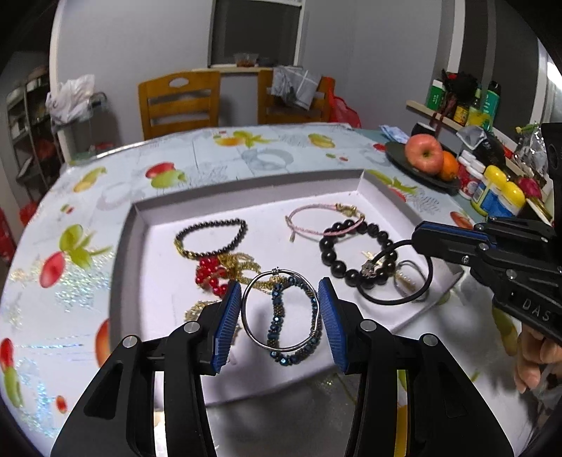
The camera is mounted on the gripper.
The distance between the lens and the point at 442,200 is 33.9 cm.
The scene depth at the point at 189,153 is 35.6 cm.
Relative to the camera, the point at 176,309 sits at a depth of 15.0 cm.
Of the point at 102,303 and the point at 337,350, nearest the camera position is the point at 337,350.
